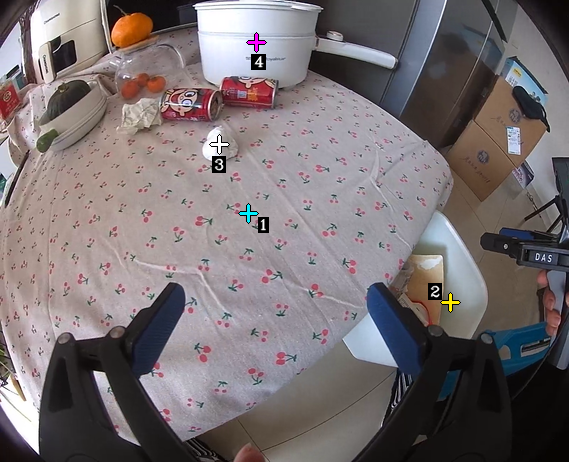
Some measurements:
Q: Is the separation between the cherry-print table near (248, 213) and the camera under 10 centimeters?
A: no
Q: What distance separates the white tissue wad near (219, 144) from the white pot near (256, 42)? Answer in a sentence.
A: The white tissue wad near (219, 144) and the white pot near (256, 42) sit about 19.0 centimeters from each other.
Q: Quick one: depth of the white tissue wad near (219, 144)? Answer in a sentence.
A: From the viewpoint of this photo, the white tissue wad near (219, 144) is 23.3 centimeters away.
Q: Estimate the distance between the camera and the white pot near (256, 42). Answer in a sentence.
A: The range from the camera to the white pot near (256, 42) is 24.9 centimeters.
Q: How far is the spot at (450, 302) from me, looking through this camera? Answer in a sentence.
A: The distance between the lens and the spot at (450, 302) is 31.9 centimeters.
